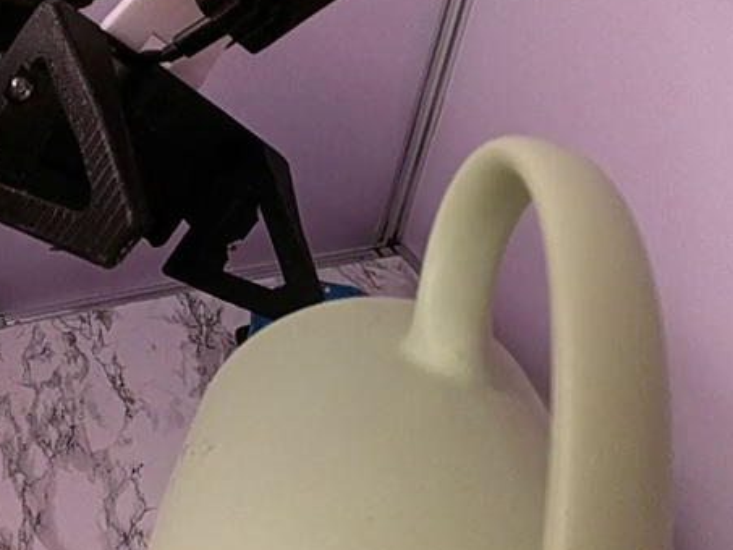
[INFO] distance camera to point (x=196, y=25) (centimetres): 17.6
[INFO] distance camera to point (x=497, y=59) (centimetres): 71.7
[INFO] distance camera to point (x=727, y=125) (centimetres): 46.2
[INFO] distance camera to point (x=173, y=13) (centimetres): 17.4
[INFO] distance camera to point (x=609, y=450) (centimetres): 3.9
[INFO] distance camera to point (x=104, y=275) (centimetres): 72.6
